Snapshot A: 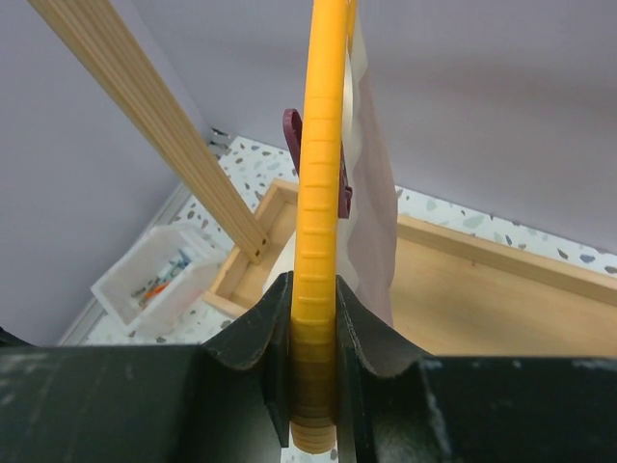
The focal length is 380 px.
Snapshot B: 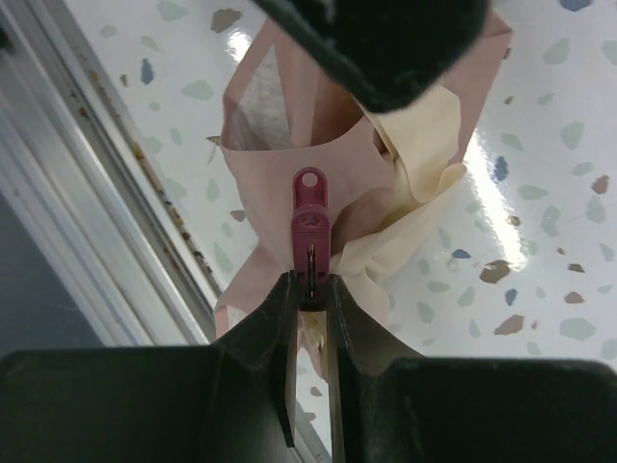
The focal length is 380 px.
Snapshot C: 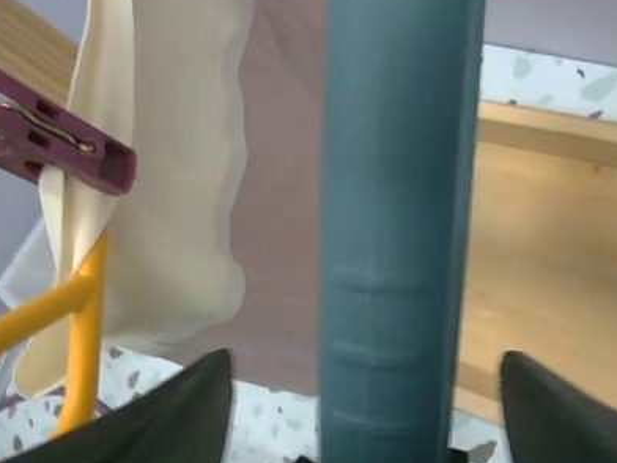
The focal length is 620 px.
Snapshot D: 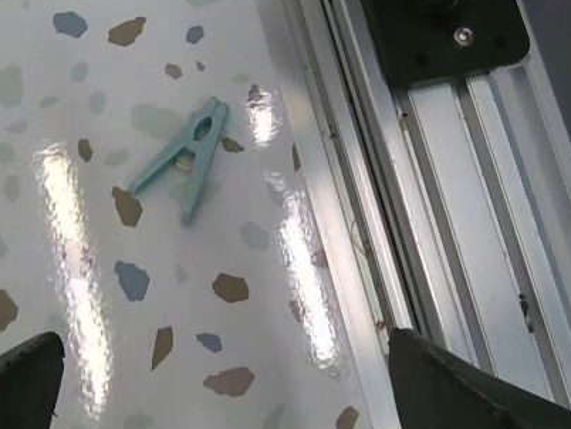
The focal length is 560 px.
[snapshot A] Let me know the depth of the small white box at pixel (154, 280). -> About 26.2 inches.
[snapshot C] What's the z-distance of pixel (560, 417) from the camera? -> Depth: 3.8 inches.
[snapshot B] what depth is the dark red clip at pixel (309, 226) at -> 5.3 inches from the camera.
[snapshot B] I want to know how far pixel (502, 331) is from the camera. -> I'd say 10.0 inches.
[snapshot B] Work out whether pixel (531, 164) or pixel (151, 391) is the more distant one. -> Farther: pixel (531, 164)
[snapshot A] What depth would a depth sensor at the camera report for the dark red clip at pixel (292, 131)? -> About 5.6 inches from the camera.
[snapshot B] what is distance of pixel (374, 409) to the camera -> I'd estimate 1.9 inches.
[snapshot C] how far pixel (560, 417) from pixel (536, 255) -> 16.3 inches or so.
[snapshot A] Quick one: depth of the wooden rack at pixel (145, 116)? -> 13.8 inches from the camera.
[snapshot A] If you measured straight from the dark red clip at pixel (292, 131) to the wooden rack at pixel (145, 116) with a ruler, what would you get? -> Around 10.5 inches.
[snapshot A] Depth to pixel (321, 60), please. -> Close to 4.4 inches.
